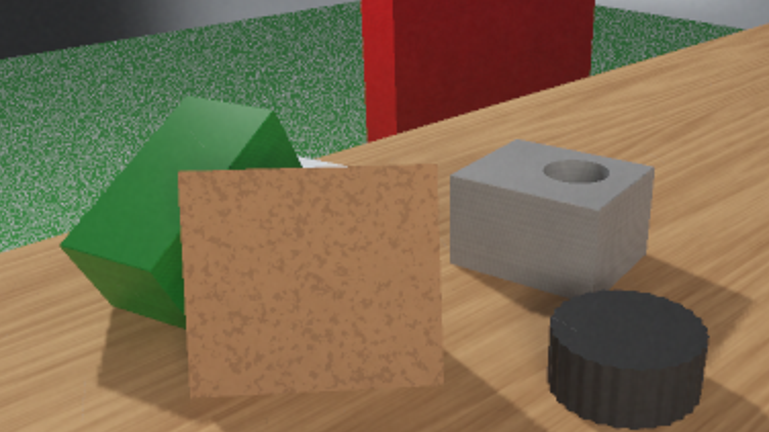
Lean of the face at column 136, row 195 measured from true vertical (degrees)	62°
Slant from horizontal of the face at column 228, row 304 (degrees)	70°
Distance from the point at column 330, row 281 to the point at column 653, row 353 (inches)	4 inches
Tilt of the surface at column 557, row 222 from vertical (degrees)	0°
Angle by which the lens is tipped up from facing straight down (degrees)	67°
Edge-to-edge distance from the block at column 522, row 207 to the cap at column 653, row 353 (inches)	1 inch
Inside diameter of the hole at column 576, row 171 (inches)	1 inch
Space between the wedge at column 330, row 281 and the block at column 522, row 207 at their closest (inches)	2 inches
